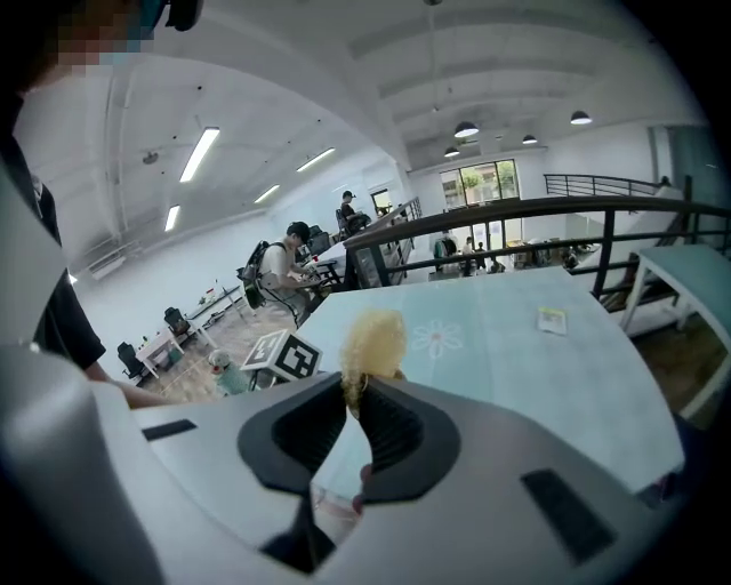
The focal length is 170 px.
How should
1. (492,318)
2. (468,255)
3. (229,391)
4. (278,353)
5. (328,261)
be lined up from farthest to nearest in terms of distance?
1. (328,261)
2. (468,255)
3. (492,318)
4. (229,391)
5. (278,353)

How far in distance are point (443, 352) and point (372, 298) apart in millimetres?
445

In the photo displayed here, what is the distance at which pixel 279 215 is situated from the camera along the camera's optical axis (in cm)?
546.3

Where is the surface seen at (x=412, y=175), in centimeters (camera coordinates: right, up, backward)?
(195.3, 397.9, -515.8)

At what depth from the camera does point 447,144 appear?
420.5 centimetres

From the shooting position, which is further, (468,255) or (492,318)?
(468,255)

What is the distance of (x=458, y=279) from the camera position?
26.99 inches

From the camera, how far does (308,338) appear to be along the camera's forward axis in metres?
0.702

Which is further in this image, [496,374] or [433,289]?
[433,289]

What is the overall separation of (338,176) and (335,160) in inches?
19.17

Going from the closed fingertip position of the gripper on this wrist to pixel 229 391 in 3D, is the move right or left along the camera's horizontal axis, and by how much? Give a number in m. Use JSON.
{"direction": "left", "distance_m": 0.351}

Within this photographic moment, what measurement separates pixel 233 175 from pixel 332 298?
516.3 centimetres

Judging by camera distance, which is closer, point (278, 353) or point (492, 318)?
point (278, 353)

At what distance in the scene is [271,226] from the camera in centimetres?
554.3

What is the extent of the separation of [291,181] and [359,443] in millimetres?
6335

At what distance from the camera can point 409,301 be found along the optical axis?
0.686 meters

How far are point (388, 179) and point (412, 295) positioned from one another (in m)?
4.923

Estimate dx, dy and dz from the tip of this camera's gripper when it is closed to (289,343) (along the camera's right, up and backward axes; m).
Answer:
(-0.082, -0.018, -0.112)

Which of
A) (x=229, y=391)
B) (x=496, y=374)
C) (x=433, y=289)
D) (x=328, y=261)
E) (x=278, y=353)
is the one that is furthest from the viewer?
(x=328, y=261)

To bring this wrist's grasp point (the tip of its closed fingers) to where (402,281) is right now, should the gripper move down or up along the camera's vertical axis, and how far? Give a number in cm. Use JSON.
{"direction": "up", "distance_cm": 16.7}

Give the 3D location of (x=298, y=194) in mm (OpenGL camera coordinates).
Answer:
(-1881, 3145, -5091)

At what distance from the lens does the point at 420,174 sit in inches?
199.29

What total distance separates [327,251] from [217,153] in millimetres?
3422

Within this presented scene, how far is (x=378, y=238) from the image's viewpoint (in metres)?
0.897

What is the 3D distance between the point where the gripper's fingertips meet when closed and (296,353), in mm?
136

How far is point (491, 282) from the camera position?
57.5 centimetres

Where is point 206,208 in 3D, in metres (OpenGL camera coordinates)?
(-4.357, 2.394, -3.798)
